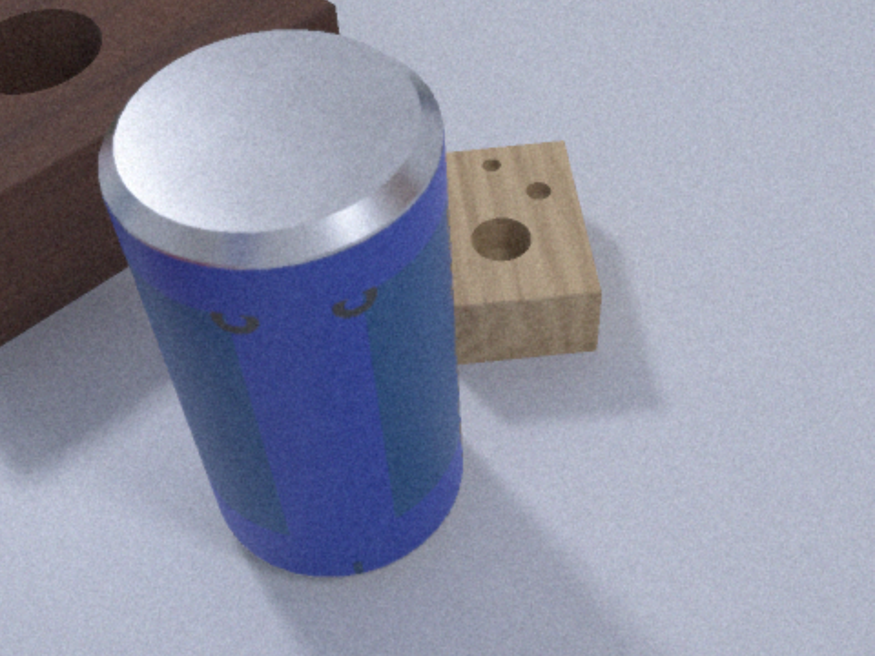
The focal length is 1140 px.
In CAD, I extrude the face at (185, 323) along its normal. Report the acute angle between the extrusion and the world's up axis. 90°
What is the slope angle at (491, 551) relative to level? 0°
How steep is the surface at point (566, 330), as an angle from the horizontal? 90°
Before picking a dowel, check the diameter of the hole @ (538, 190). 0.007 meters
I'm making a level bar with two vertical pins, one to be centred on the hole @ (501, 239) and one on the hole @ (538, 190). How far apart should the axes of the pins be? 0.022 meters
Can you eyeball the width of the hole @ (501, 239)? 0.017 meters
